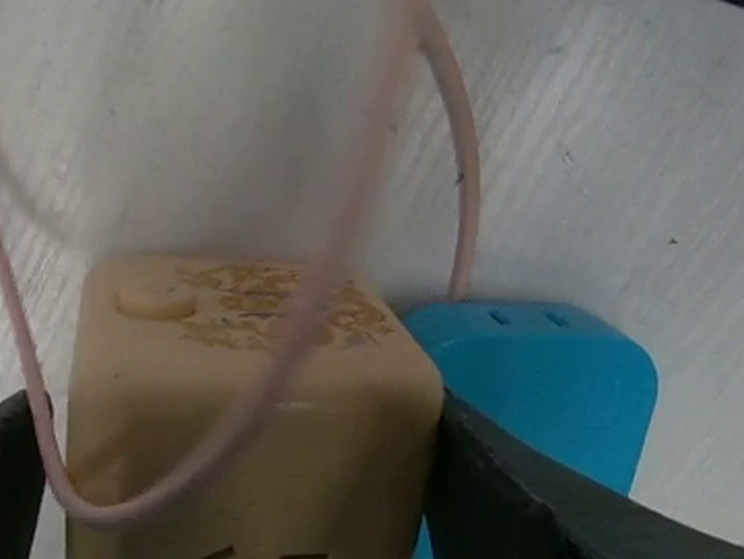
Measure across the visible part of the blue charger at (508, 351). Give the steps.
Real span ≈ 5.1 cm
Edge pixels: (427, 306), (648, 429)
Apparent span = sqrt((648 - 427)^2 + (429 - 306)^2) = 253 px
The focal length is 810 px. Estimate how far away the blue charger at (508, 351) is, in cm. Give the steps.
Distance = focal length * real span / apparent span = 810 * 5.1 / 253 = 16.3 cm
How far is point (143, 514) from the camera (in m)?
0.115
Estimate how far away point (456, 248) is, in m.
0.168
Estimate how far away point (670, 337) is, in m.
0.176
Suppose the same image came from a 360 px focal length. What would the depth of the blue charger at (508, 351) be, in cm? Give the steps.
Distance = focal length * real span / apparent span = 360 * 5.1 / 253 = 7.3 cm
